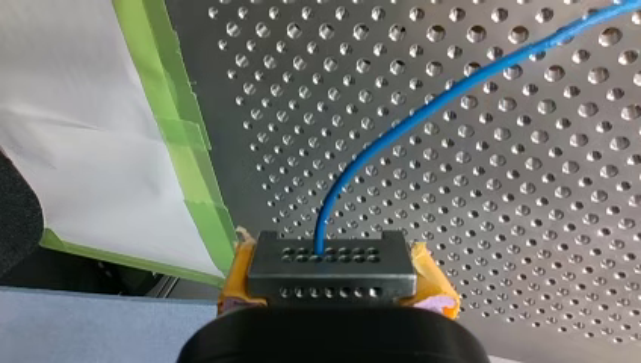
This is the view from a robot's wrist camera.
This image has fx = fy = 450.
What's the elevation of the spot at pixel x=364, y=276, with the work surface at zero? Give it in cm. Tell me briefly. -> Its height is 17.2 centimetres.
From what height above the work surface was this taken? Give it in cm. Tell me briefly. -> It's 23.3 centimetres up.
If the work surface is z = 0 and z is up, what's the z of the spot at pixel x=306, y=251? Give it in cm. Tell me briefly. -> Its height is 16.7 centimetres.
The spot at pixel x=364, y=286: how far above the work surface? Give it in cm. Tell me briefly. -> It's 17.3 centimetres up.
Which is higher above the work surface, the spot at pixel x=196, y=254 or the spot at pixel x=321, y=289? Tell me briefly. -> It's the spot at pixel x=321, y=289.
